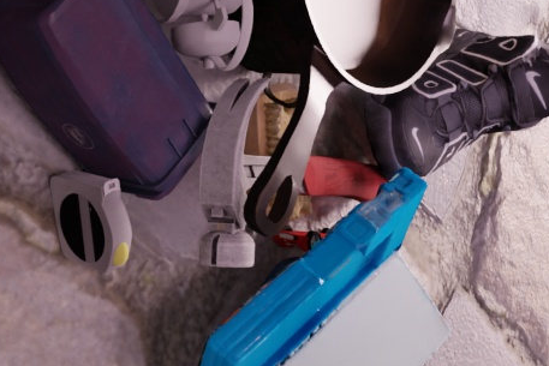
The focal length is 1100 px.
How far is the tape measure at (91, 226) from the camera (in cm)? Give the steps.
Opposite edges: (90, 174), (91, 266)
Physical size across the view ≈ 6.2 cm
Size in pixels = √((91 - 90)² + (266 - 174)²) = 92 px
Distance from the camera = focal length × physical size / size in pixels = 1100 × 6.2 / 92 = 74.1 cm
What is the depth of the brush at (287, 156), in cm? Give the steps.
Opposite edges: (317, 70), (259, 236)
Physical size across the view ≈ 14.2 cm
Size in pixels = √((317 - 259)² + (236 - 70)²) = 176 px
Distance from the camera = focal length × physical size / size in pixels = 1100 × 14.2 / 176 = 88.8 cm
